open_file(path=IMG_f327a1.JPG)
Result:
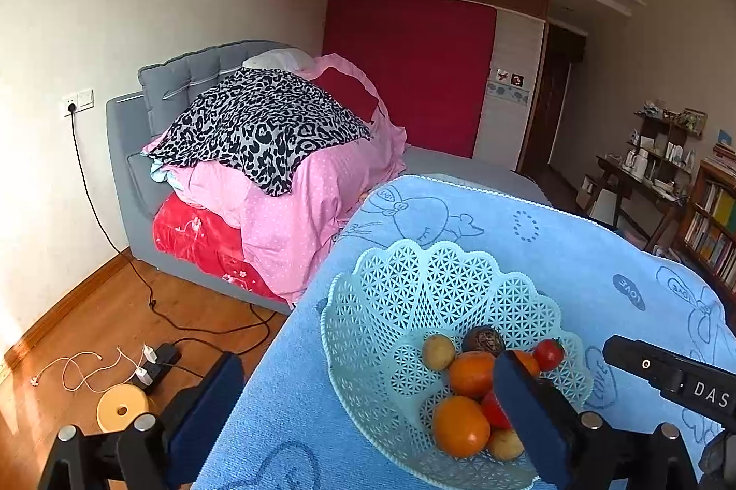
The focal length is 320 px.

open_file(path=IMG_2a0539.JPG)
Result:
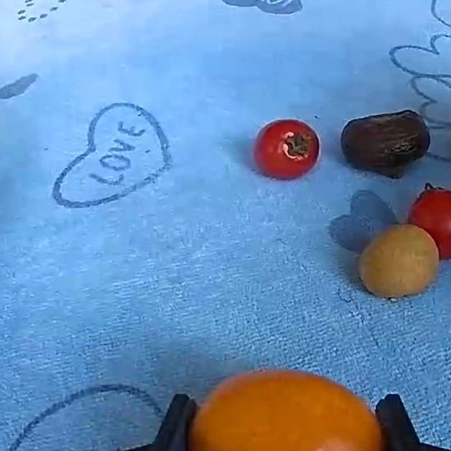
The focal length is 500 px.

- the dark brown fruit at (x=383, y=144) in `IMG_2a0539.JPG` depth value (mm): 210
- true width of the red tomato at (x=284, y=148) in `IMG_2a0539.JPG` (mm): 29
